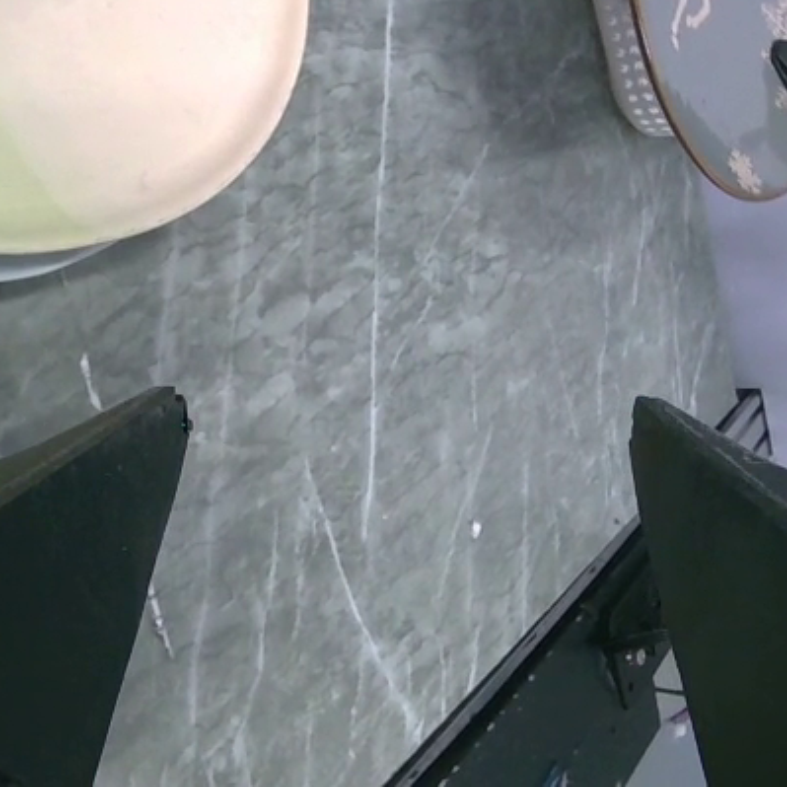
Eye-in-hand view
Operator: The plate near (56, 26) — depth?
Robot: 191 mm
Operator: aim check on the plate near (56, 26), tolerance 50 mm
Answer yes or no.
Robot: No
